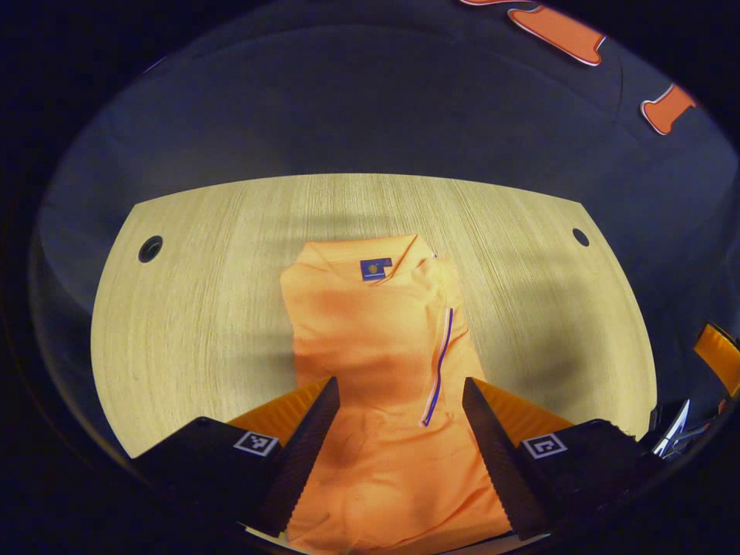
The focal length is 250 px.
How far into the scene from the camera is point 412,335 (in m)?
0.262

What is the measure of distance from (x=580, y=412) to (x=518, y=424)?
1.018ft

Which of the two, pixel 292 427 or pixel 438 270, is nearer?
pixel 292 427

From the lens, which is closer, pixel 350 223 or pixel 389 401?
pixel 389 401

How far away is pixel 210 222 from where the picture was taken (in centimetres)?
33.8

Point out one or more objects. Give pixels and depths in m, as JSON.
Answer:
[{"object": "orange shirt", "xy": [378, 339], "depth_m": 0.259}, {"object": "wooden table", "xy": [201, 309], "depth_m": 0.268}, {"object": "small blue label", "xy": [375, 268], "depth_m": 0.306}]

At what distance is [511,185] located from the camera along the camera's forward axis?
17.18 inches

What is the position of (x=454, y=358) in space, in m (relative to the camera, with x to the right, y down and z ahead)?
(0.094, 0.105, 0.254)

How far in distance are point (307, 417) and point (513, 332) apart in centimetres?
28.1

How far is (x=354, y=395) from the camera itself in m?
0.229

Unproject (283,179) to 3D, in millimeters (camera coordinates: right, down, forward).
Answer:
(-159, -197, 389)

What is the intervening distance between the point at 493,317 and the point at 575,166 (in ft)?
1.455

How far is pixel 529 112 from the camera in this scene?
0.231 meters

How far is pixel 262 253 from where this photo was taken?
0.315 meters

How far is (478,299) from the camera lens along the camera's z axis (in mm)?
299

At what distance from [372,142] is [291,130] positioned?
0.120 m

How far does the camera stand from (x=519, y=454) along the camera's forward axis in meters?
0.057

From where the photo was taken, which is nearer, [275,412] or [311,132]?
[275,412]
